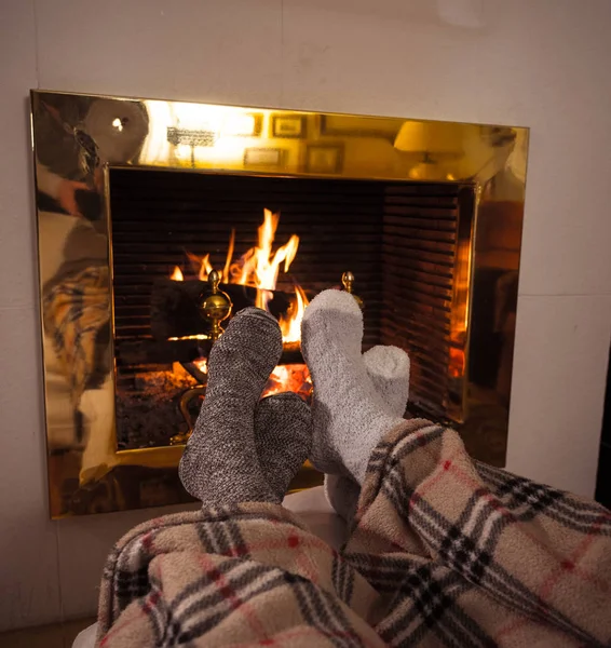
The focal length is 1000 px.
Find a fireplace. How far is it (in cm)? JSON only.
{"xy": [266, 256], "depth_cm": 202.1}
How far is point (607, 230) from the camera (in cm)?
193.8
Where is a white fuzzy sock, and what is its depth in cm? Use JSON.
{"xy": [342, 388], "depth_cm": 143.5}
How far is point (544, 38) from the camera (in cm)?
182.2
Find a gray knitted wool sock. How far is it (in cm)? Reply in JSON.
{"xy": [233, 414], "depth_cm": 135.4}
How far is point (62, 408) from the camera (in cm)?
164.4
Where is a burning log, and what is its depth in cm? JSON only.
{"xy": [186, 302], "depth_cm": 198.3}
